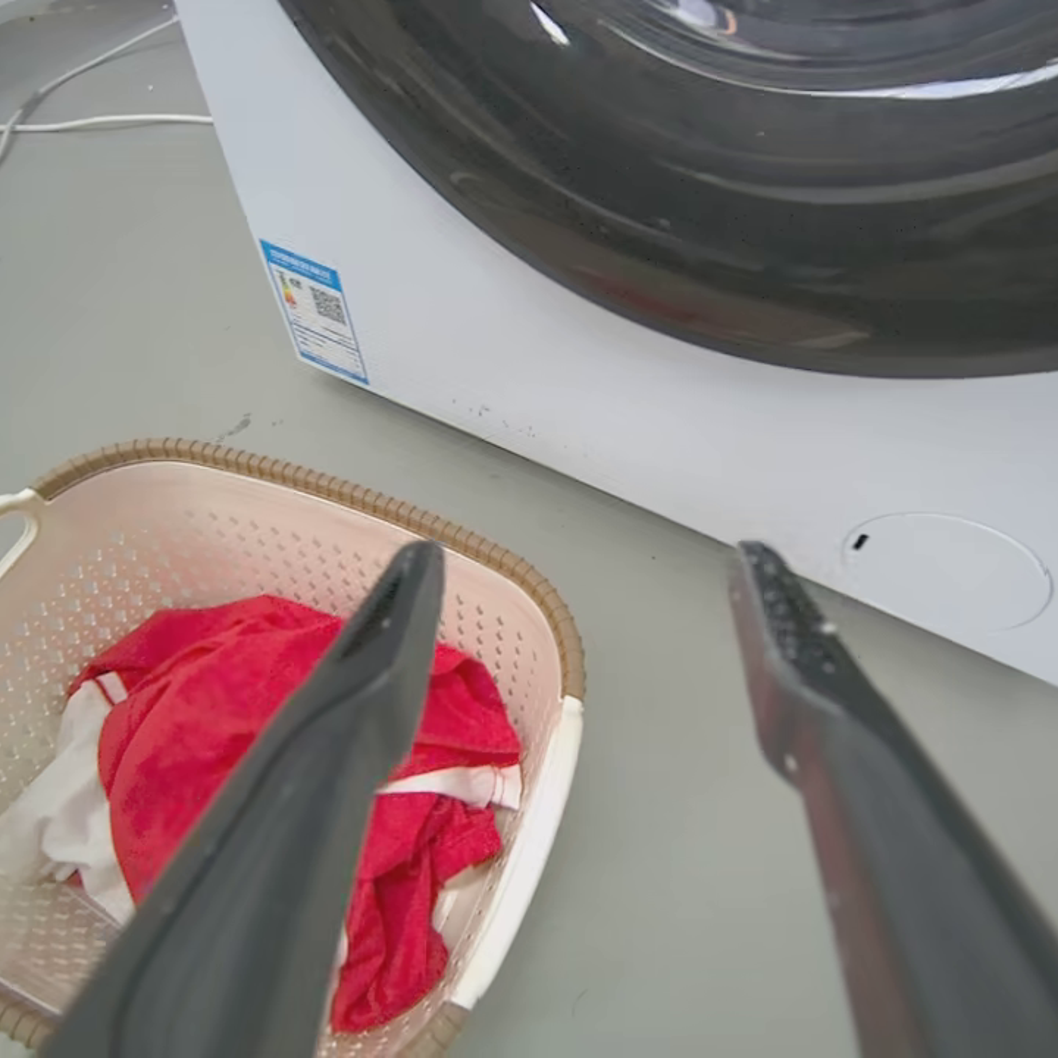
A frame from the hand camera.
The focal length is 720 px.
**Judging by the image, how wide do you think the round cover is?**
12.0 centimetres

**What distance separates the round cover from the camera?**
43.4 centimetres

